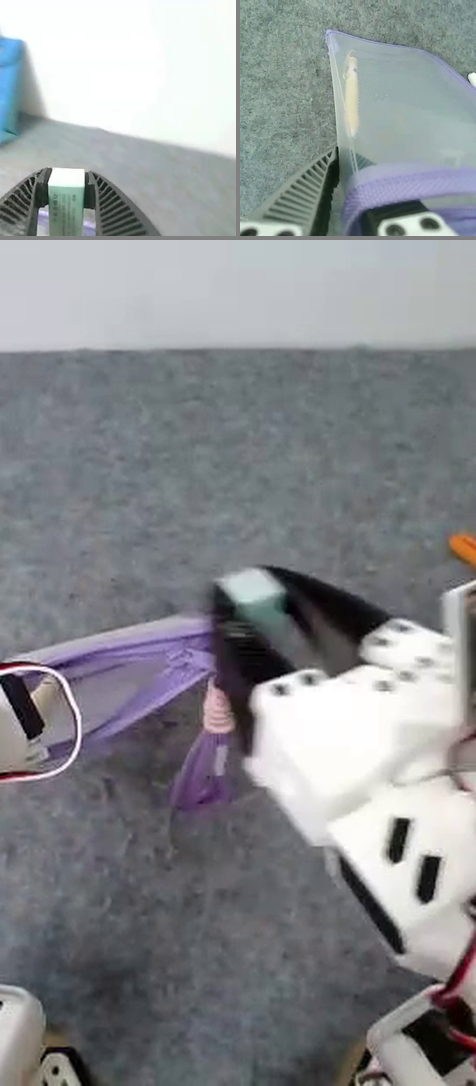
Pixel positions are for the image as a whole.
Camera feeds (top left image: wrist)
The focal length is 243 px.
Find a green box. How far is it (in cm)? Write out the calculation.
Position in the image: (64, 217)
Edges: (48, 213), (82, 213)
Span in pixels = 82 − 48 = 34 px
True span ≈ 1.7 cm
Distance = focal length × true span / span in pixels = 243 × 1.7 / 34 = 12.1 cm
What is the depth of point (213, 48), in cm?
41.1
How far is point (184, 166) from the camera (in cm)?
45.7
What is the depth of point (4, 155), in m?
0.59
